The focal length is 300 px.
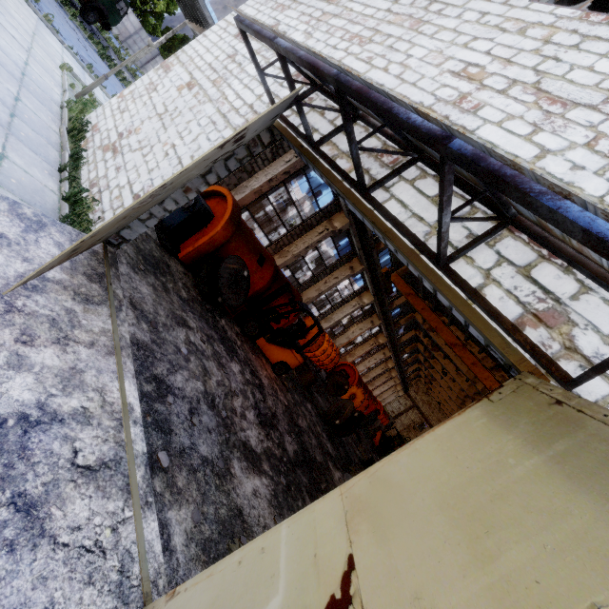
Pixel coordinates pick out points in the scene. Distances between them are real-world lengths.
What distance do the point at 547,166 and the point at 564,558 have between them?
359 centimetres

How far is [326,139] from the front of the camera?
478 centimetres

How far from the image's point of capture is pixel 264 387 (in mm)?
9016

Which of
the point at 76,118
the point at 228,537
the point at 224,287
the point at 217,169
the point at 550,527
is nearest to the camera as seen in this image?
the point at 550,527

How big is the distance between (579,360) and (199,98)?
8523 millimetres

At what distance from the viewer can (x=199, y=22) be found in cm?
2839

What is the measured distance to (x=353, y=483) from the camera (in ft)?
8.21

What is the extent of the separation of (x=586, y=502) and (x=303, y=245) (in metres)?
15.5

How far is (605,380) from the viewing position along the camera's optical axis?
2.33 m

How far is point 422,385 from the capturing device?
53.1 m

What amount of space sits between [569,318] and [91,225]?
7434 mm

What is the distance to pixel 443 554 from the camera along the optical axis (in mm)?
1647

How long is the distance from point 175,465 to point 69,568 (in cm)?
158

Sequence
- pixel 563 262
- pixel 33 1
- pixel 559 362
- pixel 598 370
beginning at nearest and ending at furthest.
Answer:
1. pixel 598 370
2. pixel 559 362
3. pixel 563 262
4. pixel 33 1

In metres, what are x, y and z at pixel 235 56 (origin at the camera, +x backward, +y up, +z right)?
(-7.57, 6.17, -1.72)

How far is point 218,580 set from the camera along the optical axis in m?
2.43

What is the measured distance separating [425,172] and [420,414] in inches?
2146

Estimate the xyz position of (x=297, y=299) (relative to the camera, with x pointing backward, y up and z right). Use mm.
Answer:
(-13906, 239, -326)

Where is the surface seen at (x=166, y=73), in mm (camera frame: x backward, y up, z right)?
(-8695, 6589, -3926)

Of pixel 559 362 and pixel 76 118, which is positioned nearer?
pixel 559 362

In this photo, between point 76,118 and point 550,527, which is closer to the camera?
point 550,527

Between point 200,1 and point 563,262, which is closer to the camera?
point 563,262

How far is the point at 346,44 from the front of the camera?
5.98 metres
